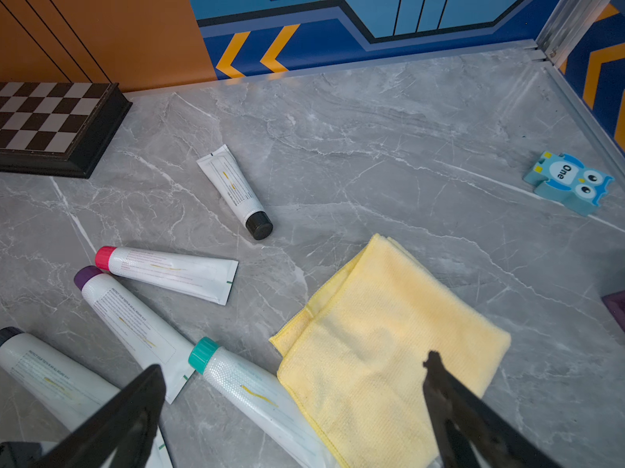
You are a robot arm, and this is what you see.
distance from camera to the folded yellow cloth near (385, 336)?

26.1 cm

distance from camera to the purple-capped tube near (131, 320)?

26.8 cm

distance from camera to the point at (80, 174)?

37.5 cm

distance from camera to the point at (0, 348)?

24.9 cm

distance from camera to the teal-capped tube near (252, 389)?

23.5 cm

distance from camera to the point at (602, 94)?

43.2 cm

